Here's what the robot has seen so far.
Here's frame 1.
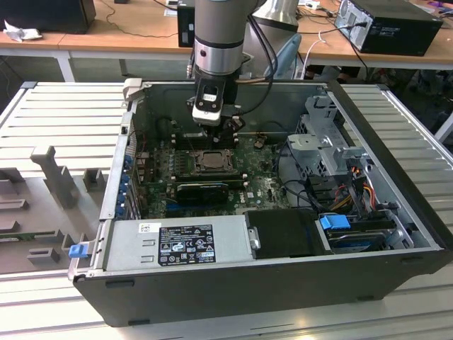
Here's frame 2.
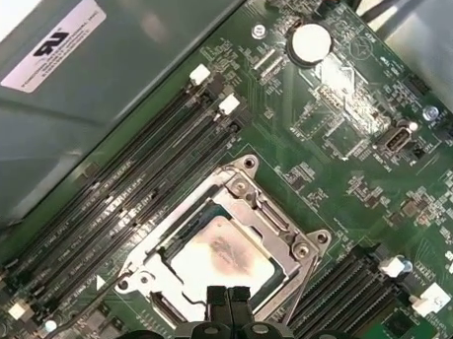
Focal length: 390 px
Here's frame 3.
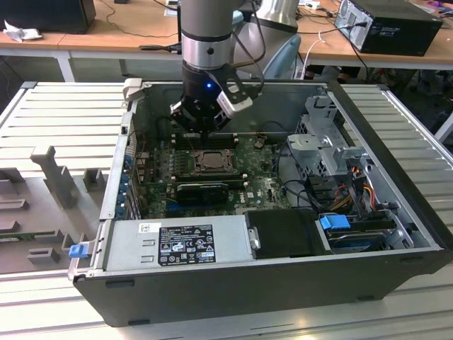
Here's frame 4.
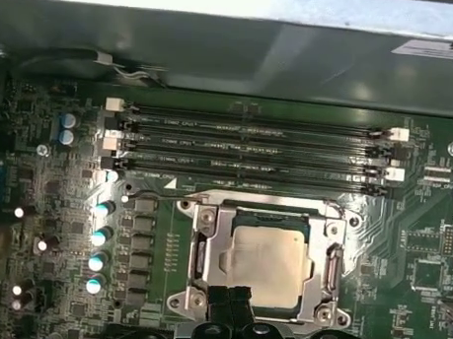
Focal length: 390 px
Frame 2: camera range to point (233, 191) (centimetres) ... 20
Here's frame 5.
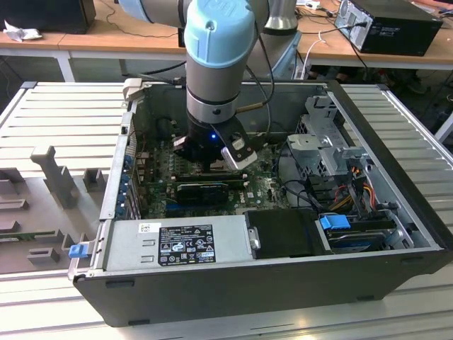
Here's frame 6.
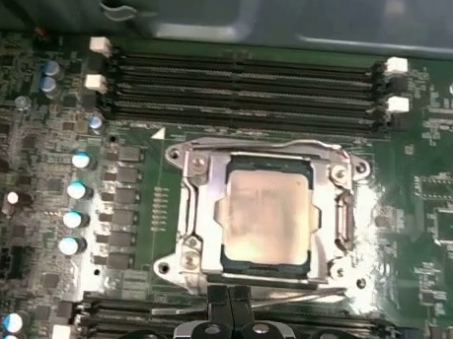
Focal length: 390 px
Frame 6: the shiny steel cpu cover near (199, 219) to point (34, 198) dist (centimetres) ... 8
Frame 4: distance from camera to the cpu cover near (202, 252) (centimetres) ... 21
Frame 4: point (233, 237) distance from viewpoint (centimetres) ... 21
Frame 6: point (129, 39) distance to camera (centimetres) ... 21
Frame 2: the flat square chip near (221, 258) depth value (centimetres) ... 20
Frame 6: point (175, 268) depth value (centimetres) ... 19
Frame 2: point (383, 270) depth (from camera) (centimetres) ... 20
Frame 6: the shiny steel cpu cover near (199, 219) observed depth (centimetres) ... 19
